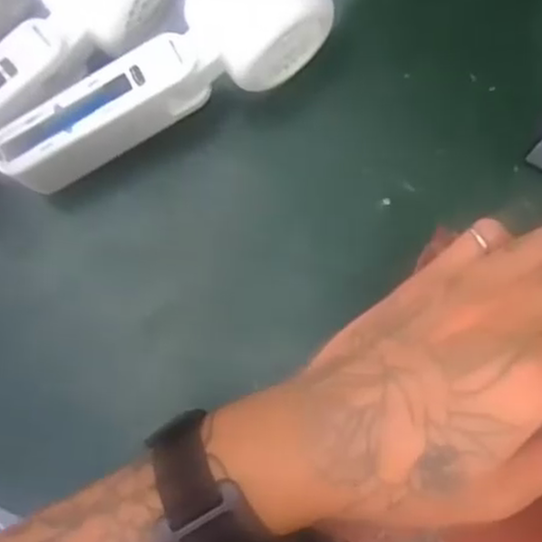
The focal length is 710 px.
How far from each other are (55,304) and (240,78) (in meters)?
0.143

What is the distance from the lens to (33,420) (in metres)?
0.345

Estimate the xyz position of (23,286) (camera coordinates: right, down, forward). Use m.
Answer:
(-0.125, 0.009, 0.367)

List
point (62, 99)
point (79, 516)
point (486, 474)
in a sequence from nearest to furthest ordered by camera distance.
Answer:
point (486, 474)
point (79, 516)
point (62, 99)

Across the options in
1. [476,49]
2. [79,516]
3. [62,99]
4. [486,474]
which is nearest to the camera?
[486,474]

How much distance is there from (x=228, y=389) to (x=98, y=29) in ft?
0.573

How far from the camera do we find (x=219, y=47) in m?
0.335

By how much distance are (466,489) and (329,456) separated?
4.9cm

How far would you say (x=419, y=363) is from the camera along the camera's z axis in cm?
24.7

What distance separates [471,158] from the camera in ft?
1.173

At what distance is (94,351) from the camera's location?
356 mm

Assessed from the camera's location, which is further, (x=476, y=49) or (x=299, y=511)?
(x=476, y=49)

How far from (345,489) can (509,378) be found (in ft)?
0.231

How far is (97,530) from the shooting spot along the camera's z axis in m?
0.258

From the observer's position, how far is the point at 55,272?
369 mm

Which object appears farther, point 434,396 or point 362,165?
point 362,165

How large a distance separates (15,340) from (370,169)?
196 millimetres

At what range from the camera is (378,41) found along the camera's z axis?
0.372 meters

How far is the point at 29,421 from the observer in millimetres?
344

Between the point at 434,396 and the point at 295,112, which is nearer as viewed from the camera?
the point at 434,396

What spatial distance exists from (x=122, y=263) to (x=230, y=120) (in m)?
0.091

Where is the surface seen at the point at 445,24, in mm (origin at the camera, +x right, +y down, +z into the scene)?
(89, -124, 373)

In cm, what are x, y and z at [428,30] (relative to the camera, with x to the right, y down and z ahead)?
(8.0, -12.0, 37.2)
